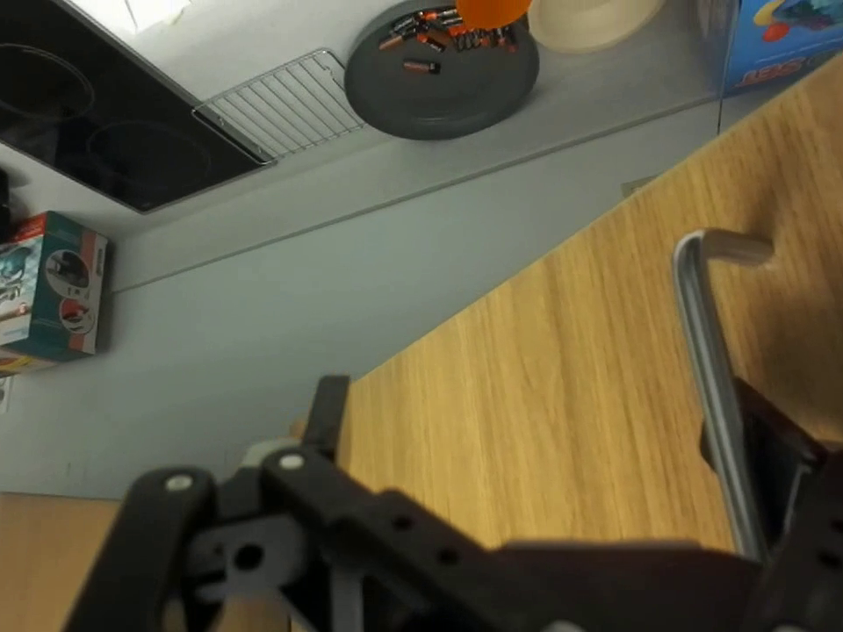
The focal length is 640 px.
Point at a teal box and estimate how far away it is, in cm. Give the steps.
Pixel: (18, 298)
Endpoints: (7, 376), (26, 220)
Span in pixels = √((26 - 7)² + (376 - 220)²) = 157 px
Real span ≈ 29.7 cm
Distance from the camera = focal length × real span / span in pixels = 640 × 29.7 / 157 = 121.1 cm
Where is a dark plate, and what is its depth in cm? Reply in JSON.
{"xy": [441, 88], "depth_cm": 90.2}
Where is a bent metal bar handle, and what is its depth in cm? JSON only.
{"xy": [712, 377], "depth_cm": 14.5}
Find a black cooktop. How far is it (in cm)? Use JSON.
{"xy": [49, 96], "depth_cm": 89.4}
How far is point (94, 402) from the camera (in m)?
1.21
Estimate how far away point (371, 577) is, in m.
0.09
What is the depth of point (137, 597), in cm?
8.4
